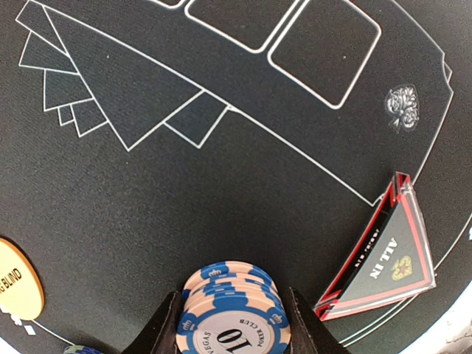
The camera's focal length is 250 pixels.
Query: If the wrist rolled 180 degrees so the camera is upside down, would the chip at (245, 322) show up to the right or left of the red-edged black triangle?
a) right
b) left
Result: a)
Query: From the camera's angle, does the red-edged black triangle head right if it's pushed at the chip at (245, 322)?
a) no
b) yes
Result: a)
